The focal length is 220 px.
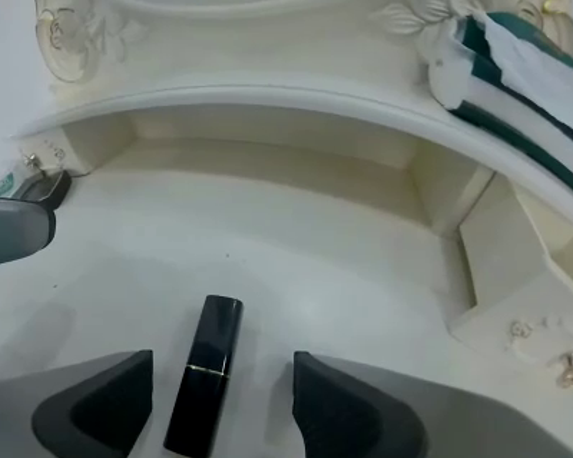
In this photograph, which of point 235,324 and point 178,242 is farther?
point 178,242

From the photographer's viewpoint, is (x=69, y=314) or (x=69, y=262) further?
(x=69, y=262)

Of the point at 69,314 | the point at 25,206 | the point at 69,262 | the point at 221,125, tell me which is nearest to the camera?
the point at 25,206

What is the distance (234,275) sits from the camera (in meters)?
0.136

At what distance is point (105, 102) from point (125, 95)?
0.074 feet

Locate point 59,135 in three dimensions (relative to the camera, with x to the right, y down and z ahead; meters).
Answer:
(-0.243, -0.118, 0.150)

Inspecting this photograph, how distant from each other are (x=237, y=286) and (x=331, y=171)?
0.514 feet

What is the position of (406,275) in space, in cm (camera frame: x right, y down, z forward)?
(8.6, 3.1, 15.3)

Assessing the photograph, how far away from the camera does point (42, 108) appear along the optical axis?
0.219 meters

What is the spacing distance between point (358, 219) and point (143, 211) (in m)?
0.185

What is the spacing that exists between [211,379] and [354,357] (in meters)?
0.079

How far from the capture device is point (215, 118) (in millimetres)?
244

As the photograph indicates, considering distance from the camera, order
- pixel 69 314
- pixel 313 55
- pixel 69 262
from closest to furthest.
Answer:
pixel 69 314, pixel 69 262, pixel 313 55

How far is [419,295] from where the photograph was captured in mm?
143

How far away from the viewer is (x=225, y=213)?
0.566ft

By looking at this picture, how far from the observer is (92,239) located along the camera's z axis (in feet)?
0.445

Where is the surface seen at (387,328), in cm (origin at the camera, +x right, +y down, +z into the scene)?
(6.4, 5.8, 12.5)

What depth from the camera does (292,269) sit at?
0.475ft

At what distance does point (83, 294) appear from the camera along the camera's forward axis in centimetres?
10.4

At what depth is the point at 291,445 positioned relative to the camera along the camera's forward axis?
3.05 inches

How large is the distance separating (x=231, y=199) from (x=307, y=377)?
14.8 centimetres

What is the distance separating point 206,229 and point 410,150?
0.754ft

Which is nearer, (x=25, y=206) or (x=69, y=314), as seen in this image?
(x=25, y=206)
